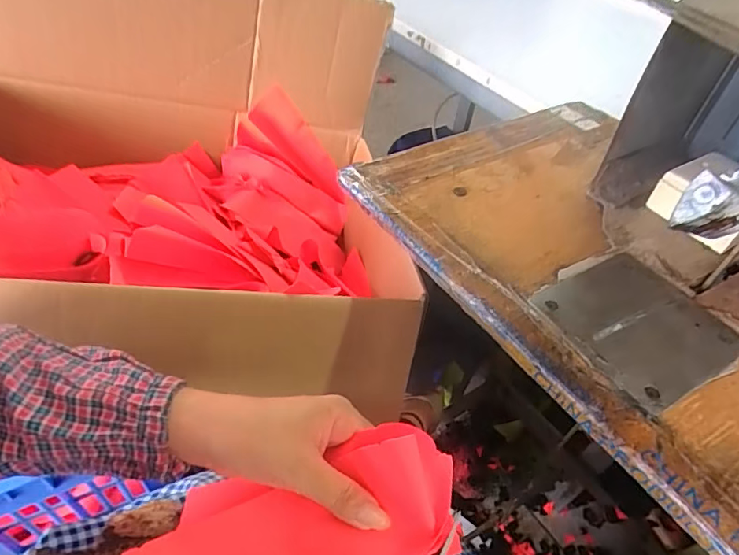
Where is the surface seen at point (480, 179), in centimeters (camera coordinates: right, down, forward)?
(11.7, -10.3, 53.5)

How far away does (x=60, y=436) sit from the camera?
0.293m

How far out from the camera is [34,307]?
41.4cm

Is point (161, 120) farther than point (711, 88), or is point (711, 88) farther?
point (161, 120)

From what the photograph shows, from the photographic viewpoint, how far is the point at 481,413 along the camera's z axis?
113.9cm

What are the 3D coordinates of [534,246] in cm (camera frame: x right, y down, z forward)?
(15.1, -2.8, 46.1)

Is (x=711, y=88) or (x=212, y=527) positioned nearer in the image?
(x=212, y=527)

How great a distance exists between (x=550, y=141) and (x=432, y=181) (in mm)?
177

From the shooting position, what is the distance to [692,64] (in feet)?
1.564

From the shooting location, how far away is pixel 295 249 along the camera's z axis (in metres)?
0.735

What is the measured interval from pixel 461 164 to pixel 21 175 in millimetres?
526

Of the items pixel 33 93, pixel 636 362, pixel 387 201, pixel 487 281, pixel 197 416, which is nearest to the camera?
pixel 197 416

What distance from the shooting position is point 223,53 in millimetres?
687

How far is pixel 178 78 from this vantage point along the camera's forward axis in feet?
2.398

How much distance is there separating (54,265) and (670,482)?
569 mm

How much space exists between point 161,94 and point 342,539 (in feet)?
2.088

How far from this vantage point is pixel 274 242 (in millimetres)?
720

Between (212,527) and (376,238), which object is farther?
(376,238)

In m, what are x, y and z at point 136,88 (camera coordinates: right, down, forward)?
(-0.334, -0.270, 0.725)

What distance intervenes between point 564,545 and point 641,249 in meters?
0.780

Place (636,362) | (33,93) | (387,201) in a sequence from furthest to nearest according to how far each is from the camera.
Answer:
(33,93) > (387,201) > (636,362)

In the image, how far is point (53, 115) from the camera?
27.47 inches

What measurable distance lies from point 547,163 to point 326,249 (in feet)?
1.121
